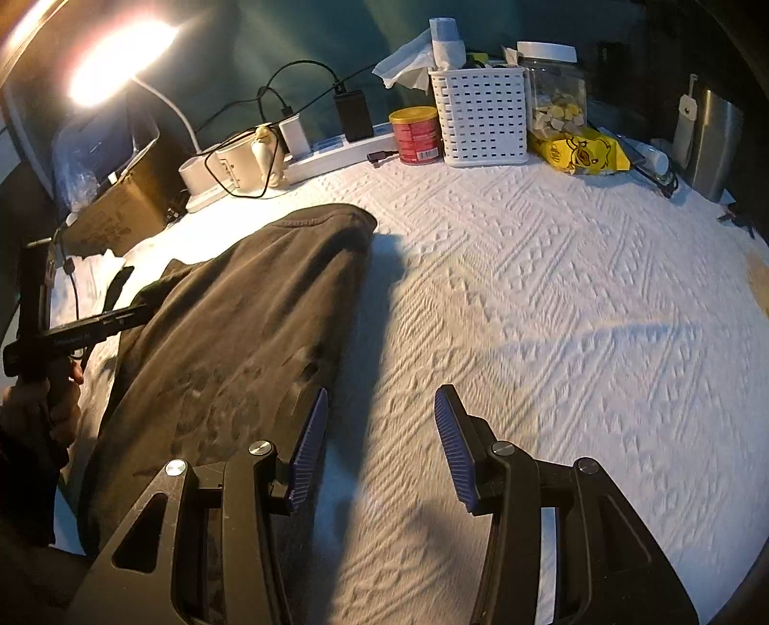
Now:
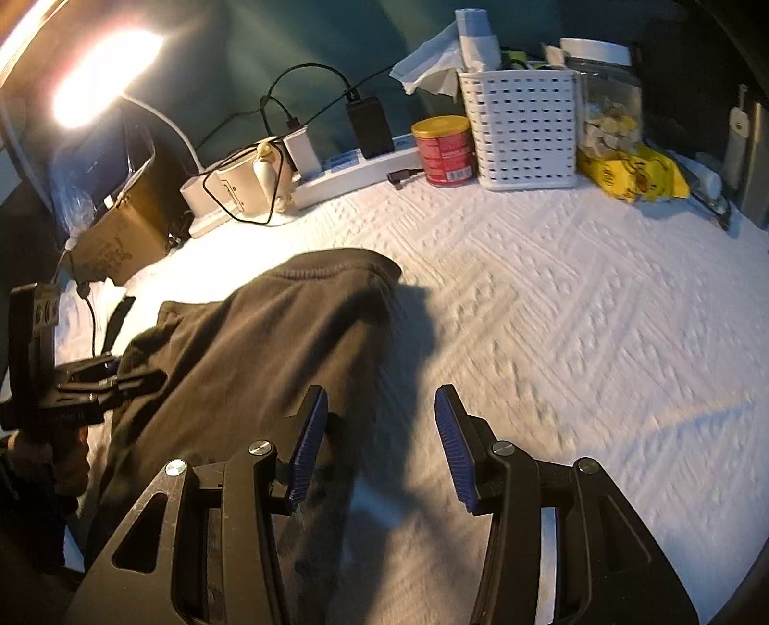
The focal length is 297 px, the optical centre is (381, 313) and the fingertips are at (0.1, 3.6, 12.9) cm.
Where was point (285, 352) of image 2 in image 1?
[285, 278]
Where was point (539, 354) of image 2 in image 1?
[486, 275]
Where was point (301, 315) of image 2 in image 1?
[298, 248]
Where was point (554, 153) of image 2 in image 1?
[507, 135]
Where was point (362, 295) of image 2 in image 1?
[346, 233]
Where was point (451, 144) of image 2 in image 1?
[421, 129]
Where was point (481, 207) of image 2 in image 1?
[445, 178]
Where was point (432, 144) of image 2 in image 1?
[405, 129]
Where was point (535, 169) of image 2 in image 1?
[491, 149]
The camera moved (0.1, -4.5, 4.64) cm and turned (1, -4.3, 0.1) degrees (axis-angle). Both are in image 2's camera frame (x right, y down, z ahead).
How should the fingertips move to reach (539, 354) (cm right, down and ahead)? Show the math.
In image 1: (486, 275)
Lens distortion: too large to triangulate
Depth by eye: about 14.4 cm
Right of the camera: about 8.6 cm
Down from the camera: about 2.2 cm
Offset = (right, down, depth) - fingertips = (8.6, 2.2, 14.4) - (0.1, 3.6, 12.9) = (8.5, -1.4, 1.5) cm
Between the fingers? no
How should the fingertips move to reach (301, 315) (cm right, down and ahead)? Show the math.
In image 1: (298, 248)
Lens distortion: too large to triangulate
Depth by eye: about 17.2 cm
Right of the camera: about -4.8 cm
Down from the camera: about 0.1 cm
Offset = (right, down, depth) - fingertips = (-4.8, 0.1, 17.2) - (0.1, 3.6, 12.9) = (-4.9, -3.5, 4.3) cm
Between the fingers? no
